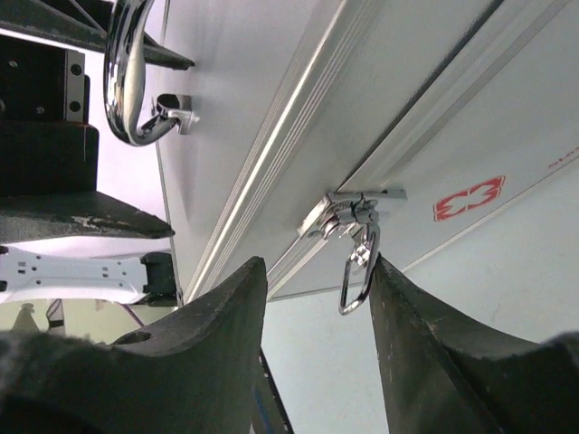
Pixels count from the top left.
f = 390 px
what is distance of the spot at pixel column 204, row 274 to the camera
Answer: ~17.9 cm
Tell me the distance between the spot at pixel column 469, row 65 and the spot at pixel column 199, row 55.
Answer: ~11.6 cm
the depth at the spot at pixel column 364, row 104?
Answer: ~9.5 cm
Distance between the spot at pixel column 239, row 24 and the spot at pixel column 309, row 303 please
Answer: ~34.5 cm
